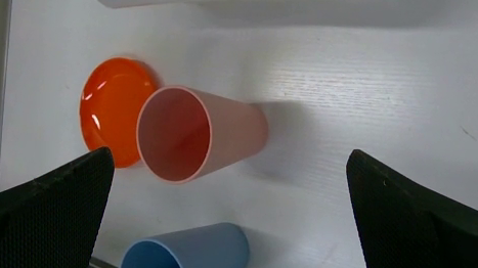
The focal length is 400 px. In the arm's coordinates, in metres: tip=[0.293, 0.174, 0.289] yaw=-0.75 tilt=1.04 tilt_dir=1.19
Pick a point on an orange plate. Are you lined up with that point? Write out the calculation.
Orange plate: pixel (120, 85)
Spot straight below the gripper: (392, 140)
Offset right in the picture ~ -0.359 m
Offset up in the picture ~ 0.071 m
Picture right, in the arm's axes = (cos(yaw), sin(yaw)) = (cos(-0.75), sin(-0.75)) = (0.732, -0.682)
Picture up, in the arm's axes = (-sin(yaw), cos(yaw)) = (0.682, 0.732)
Move = offset right * picture right + offset up * picture up = -0.359 * (0.732, -0.682) + 0.071 * (0.682, 0.732) = (-0.214, 0.297) m
Target = tip + move = (0.293, 0.174) + (-0.214, 0.297) = (0.079, 0.471) m
Length of the move = sqrt((-0.214)**2 + 0.297**2) = 0.366 m
Lined up (within 0.02 m)? 0.366 >= 0.02, so no
